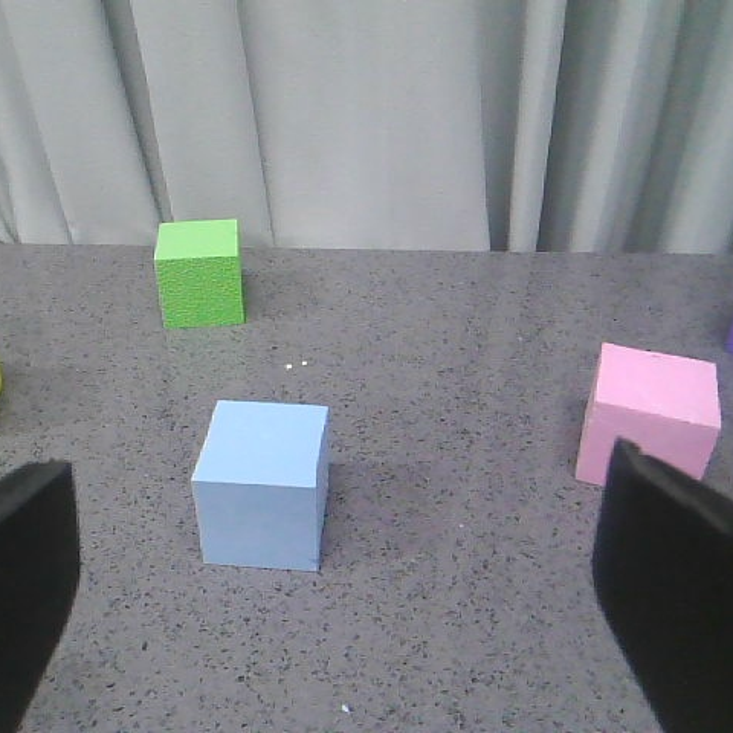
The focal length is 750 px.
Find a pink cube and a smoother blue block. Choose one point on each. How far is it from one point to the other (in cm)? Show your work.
Pink cube: at (657, 400), depth: about 40.2 cm
Smoother blue block: at (263, 464), depth: about 36.4 cm
Difference in the image plane: about 20.9 cm
Depth difference = 40.2 - 36.4 = 3.8 cm
Total distance = sqrt(difference in the image plane^2 + depth difference^2) = sqrt(20.9^2 + 3.8^2) = 21.2 cm
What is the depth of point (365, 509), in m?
0.42
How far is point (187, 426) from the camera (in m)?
0.48
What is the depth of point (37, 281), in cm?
63.8
